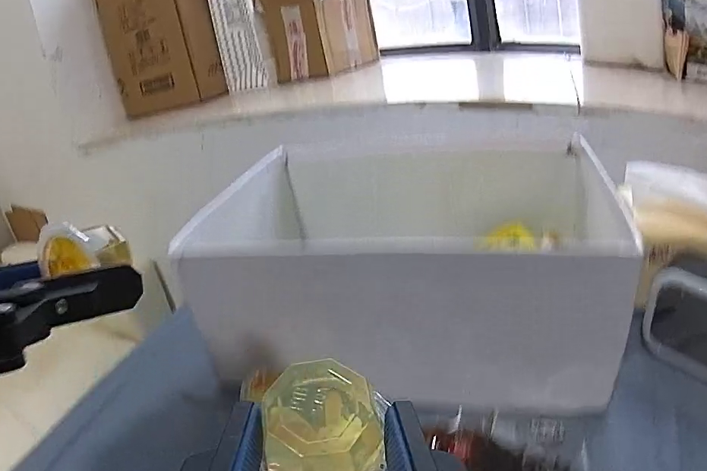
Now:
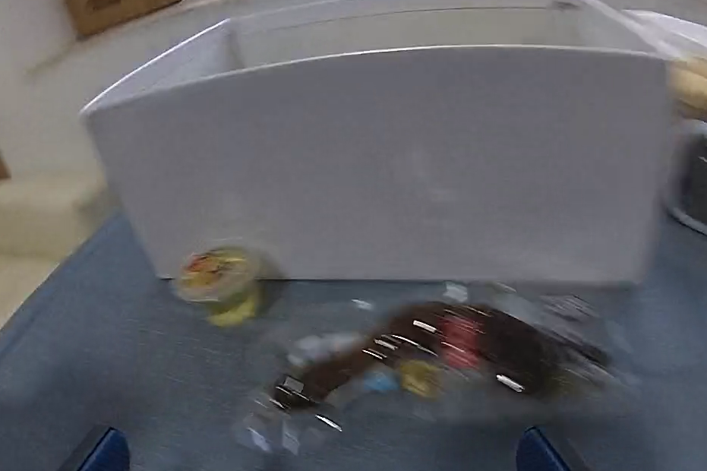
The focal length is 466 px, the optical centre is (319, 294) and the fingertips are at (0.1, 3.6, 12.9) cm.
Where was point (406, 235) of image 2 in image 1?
[423, 371]
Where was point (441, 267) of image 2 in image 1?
[449, 396]
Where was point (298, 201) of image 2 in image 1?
[341, 340]
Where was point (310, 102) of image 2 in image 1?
[358, 276]
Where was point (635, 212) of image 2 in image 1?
[604, 360]
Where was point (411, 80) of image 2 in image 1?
[435, 267]
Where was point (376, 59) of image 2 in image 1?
[408, 252]
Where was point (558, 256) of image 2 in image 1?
[541, 391]
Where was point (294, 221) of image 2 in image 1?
[336, 353]
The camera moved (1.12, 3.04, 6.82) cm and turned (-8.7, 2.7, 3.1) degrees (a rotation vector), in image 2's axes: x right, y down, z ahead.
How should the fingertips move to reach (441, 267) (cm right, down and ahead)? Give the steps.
Same point in image 1: (449, 396)
Lens distortion: too large to triangulate
Estimated depth ≈ 22.8 cm
Right of the camera ≈ 6.1 cm
Down from the camera ≈ -1.4 cm
Offset = (right, down, depth) - fingertips = (6.1, -1.4, 22.8) - (0.1, 3.6, 12.9) = (6.0, -5.0, 9.9) cm
Would the fingertips close on that exact spot? no
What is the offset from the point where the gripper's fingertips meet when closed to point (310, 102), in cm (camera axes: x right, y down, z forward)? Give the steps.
Same point in image 1: (358, 276)
Lens distortion: too large to triangulate
Estimated depth ≈ 18.2 cm
Right of the camera ≈ -0.4 cm
Down from the camera ≈ -8.0 cm
Offset = (right, down, depth) - fingertips = (-0.4, -8.0, 18.2) - (0.1, 3.6, 12.9) = (-0.5, -11.6, 5.3) cm
Would the fingertips close on that exact spot? no
